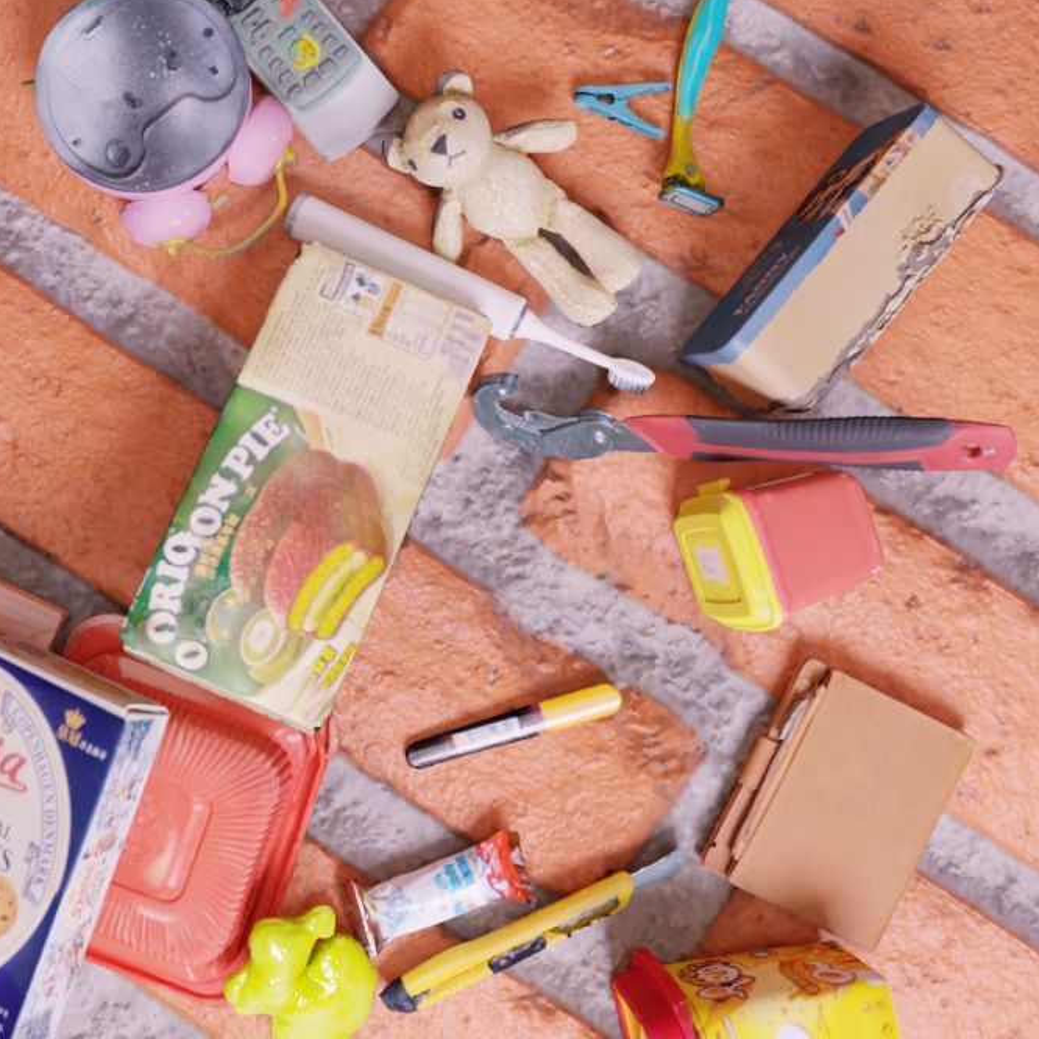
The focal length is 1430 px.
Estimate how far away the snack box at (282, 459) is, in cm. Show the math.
Edges: (394, 278), (216, 693)
Actual span parallel to the image plane ≈ 23.9 cm
Span in pixels = √((394 - 216)² + (693 - 278)²) = 452 px
Depth = focal length × actual span / span in pixels = 1430 × 23.9 / 452 = 75.6 cm
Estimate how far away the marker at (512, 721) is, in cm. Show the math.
Edges: (405, 757), (621, 695)
Actual span parallel to the image plane ≈ 12.5 cm
Span in pixels = √((621 - 405)² + (757 - 695)²) = 225 px
Depth = focal length × actual span / span in pixels = 1430 × 12.5 / 225 = 79.4 cm
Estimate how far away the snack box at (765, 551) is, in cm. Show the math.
Edges: (678, 548), (881, 548)
Actual span parallel to the image plane ≈ 10.7 cm
Span in pixels = 881 - 678 = 203 px
Depth = focal length × actual span / span in pixels = 1430 × 10.7 / 203 = 75.4 cm
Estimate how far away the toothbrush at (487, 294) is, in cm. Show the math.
Edges: (288, 210), (650, 385)
Actual span parallel to the image plane ≈ 22.2 cm
Span in pixels = √((650 - 288)² + (385 - 210)²) = 402 px
Depth = focal length × actual span / span in pixels = 1430 × 22.2 / 402 = 79.0 cm
